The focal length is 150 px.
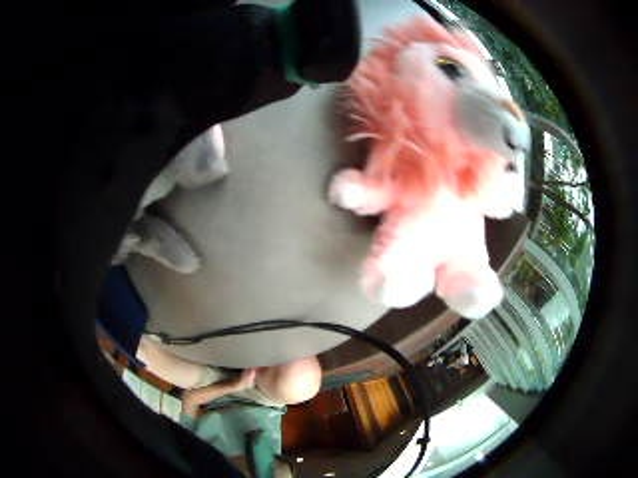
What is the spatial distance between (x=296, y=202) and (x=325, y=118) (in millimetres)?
65

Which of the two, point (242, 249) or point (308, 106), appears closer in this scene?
point (308, 106)

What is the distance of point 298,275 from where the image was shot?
0.485ft

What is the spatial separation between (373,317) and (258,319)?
6.91 inches

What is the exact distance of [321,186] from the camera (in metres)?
0.112

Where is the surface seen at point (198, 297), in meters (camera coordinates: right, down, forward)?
(-0.148, 0.080, 0.135)

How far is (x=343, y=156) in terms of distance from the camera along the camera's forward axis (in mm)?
104

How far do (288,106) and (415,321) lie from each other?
0.730m

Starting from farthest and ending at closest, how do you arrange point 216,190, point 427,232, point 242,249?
1. point 242,249
2. point 216,190
3. point 427,232

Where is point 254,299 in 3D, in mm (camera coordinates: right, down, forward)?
(-79, 79, 152)

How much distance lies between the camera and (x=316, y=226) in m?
0.127

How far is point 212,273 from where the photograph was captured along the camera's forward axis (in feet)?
0.412

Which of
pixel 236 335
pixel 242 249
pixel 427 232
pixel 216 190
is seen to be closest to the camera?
pixel 427 232

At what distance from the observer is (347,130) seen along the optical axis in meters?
0.096

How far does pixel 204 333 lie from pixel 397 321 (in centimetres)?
66.1

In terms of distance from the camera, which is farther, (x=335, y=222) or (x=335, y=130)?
(x=335, y=222)

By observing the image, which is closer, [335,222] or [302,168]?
[302,168]

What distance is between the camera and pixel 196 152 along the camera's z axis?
0.258 feet

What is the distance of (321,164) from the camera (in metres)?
0.104

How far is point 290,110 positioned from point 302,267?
132 millimetres

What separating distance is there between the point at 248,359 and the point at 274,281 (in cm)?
25.0

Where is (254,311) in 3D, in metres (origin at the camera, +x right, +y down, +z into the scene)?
(-0.086, 0.101, 0.161)

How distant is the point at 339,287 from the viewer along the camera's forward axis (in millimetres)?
168
